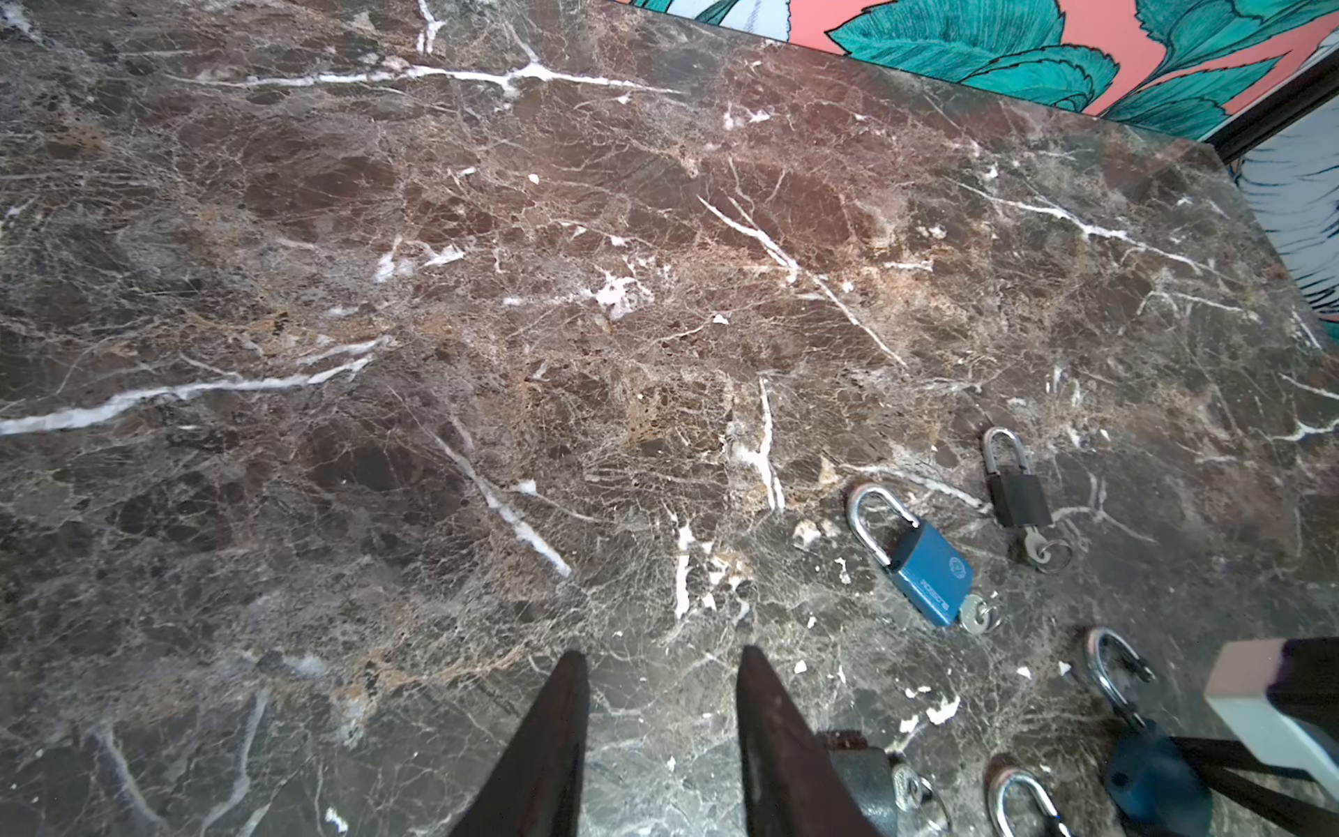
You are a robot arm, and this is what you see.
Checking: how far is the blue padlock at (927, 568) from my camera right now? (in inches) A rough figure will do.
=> The camera is 10 in from the blue padlock at (927, 568).
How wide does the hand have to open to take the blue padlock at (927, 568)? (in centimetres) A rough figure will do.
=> Around 3 cm across.
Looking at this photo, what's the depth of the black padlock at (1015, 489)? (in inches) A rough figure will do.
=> Looks like 11 in.
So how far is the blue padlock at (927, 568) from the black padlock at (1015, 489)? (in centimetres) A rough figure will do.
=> About 9 cm, straight-line.
